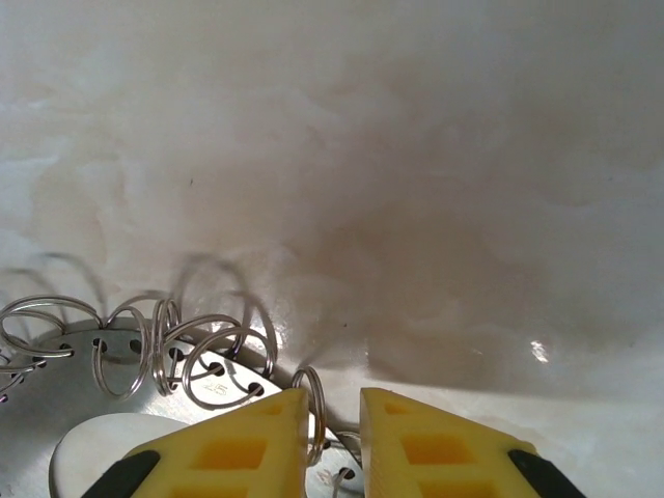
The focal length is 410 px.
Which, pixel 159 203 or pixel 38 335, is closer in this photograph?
pixel 159 203

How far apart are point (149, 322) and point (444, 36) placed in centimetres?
9.7

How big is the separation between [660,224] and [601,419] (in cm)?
4.8

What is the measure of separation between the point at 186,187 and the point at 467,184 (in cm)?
6.2

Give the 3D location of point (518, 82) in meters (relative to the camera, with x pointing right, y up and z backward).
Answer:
(0.035, 0.032, -0.076)

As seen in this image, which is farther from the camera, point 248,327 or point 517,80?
point 248,327

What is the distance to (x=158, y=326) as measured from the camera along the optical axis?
0.11 metres

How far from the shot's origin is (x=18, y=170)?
0.10 m

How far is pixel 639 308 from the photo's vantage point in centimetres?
8.6

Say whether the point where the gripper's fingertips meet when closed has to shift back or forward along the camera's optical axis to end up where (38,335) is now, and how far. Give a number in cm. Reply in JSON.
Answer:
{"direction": "forward", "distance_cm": 2.4}

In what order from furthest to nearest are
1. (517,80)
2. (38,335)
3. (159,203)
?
(38,335)
(159,203)
(517,80)

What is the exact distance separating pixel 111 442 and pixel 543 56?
0.501 feet

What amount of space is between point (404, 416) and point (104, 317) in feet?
0.28

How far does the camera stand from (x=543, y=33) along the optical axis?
0.07 meters

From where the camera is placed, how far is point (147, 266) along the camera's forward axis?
0.338ft

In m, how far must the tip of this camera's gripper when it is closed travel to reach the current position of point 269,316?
0.03

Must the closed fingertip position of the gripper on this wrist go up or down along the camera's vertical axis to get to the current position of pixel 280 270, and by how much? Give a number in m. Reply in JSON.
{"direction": "up", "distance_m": 0.031}

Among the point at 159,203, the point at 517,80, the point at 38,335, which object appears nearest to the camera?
the point at 517,80

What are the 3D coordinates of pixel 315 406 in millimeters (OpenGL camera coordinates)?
(-4, -40, -107)

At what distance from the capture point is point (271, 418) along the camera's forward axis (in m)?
0.07

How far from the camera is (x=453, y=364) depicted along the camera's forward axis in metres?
0.10

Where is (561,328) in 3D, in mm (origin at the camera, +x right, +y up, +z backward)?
(51, -17, -90)

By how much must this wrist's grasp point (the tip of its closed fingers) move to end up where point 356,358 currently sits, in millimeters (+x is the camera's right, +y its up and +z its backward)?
(5, 9, -8)

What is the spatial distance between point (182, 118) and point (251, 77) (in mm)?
18

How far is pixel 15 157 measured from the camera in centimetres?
9.9

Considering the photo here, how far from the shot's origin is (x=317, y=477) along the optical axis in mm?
116

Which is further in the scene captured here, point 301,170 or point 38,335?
point 38,335
